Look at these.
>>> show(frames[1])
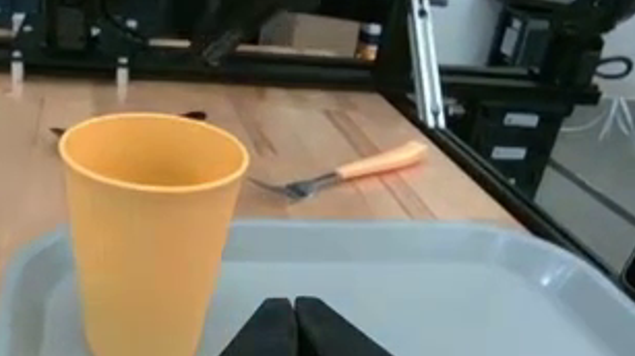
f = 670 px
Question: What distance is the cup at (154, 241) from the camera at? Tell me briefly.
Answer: I'd say 10.6 inches.

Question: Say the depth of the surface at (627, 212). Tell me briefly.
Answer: Close to 110.2 inches.

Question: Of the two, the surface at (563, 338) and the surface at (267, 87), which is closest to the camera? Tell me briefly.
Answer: The surface at (563, 338) is closest.

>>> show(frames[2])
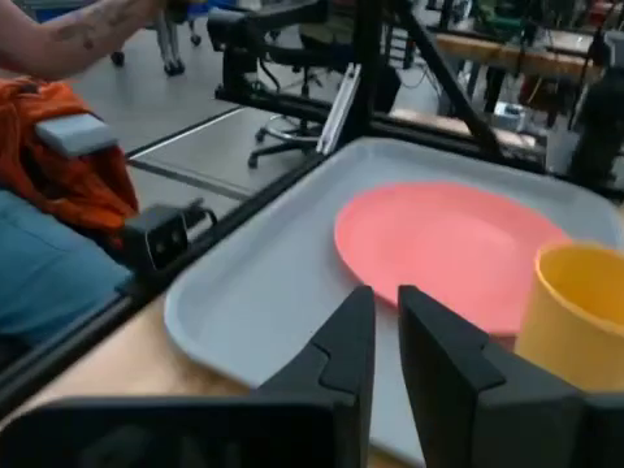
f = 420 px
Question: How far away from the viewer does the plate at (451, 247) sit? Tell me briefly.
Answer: Looks like 16.7 inches.

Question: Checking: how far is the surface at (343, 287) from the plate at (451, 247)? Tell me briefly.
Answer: Looks like 5.1 inches.

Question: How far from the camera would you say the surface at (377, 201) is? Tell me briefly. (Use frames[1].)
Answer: Roughly 21.3 inches.

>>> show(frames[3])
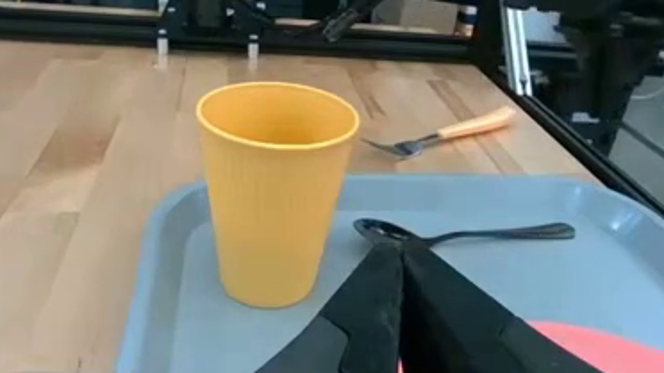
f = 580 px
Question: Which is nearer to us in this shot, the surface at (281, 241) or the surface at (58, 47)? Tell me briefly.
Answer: The surface at (281, 241) is closer.

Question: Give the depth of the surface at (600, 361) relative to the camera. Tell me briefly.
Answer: 11.3 inches, roughly.

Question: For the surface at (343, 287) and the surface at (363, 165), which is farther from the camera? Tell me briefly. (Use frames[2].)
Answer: Looks like the surface at (363, 165).

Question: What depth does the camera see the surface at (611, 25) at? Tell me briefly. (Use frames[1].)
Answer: 32.9 inches or so.

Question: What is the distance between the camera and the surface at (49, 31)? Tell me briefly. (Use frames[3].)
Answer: Approximately 26.7 inches.

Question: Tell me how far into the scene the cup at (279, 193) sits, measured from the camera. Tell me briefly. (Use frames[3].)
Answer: 10.9 inches or so.

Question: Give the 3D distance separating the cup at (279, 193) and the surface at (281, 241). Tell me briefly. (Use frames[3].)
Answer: Looks like 1.2 inches.

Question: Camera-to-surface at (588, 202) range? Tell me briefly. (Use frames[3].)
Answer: It's about 17.3 inches away.

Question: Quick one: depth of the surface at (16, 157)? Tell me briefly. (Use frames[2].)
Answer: Around 24.0 inches.

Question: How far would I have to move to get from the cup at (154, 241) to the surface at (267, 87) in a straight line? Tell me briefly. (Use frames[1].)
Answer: Straight line: 20.2 inches.

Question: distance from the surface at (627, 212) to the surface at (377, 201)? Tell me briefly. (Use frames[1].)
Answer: 100.1 inches

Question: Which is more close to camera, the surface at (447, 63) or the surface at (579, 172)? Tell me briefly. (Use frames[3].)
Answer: The surface at (579, 172), I think.

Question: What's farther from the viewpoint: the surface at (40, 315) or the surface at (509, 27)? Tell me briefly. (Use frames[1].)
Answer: The surface at (509, 27) is further away.

